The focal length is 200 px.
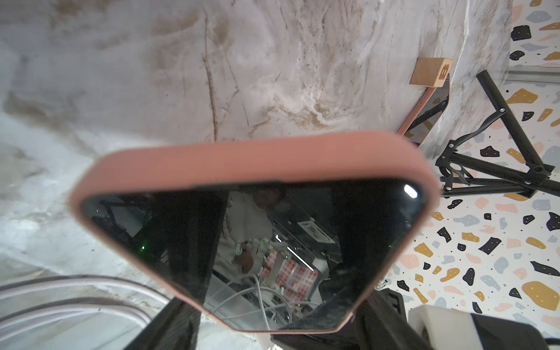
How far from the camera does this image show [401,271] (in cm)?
75.4

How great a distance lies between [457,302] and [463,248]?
6.48 inches

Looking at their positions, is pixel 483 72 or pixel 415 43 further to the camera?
pixel 483 72

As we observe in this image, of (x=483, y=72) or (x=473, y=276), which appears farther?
(x=473, y=276)

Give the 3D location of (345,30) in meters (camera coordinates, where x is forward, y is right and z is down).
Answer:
(0.169, 0.059, -0.122)

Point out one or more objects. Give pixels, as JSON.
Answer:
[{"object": "salmon-cased black phone", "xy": [257, 157]}]

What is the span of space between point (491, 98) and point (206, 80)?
53.7cm

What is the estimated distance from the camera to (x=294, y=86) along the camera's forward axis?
0.163m

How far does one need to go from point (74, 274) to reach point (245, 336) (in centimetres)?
24.6

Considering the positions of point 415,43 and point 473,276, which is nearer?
point 415,43

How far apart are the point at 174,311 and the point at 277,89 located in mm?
146

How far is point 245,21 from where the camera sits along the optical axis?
123 millimetres

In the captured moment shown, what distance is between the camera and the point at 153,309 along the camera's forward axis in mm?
176

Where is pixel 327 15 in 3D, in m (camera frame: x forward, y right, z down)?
(0.153, 0.039, -0.122)

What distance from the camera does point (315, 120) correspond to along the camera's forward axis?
193 mm

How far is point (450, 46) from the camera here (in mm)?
285

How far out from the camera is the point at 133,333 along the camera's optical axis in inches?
6.84

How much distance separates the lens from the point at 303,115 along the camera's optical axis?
181 mm
